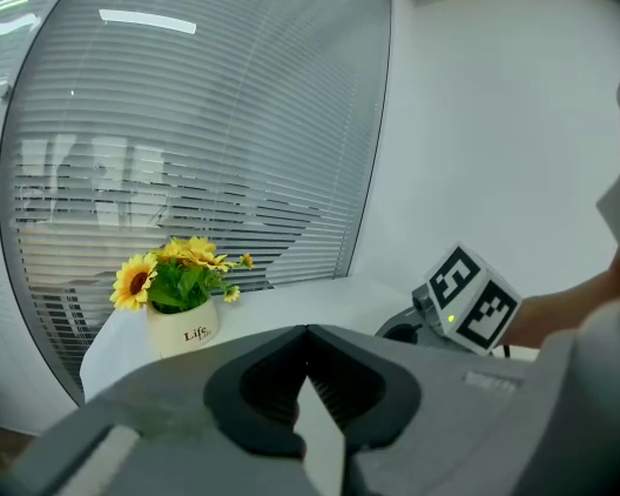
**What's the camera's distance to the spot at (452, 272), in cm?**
15.2 cm

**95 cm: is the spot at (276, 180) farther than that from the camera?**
no

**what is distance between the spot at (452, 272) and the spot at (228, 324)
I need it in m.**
0.378 m

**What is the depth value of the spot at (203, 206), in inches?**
14.0 in

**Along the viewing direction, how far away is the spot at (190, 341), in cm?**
23.5 cm

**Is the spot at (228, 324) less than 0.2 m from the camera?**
no

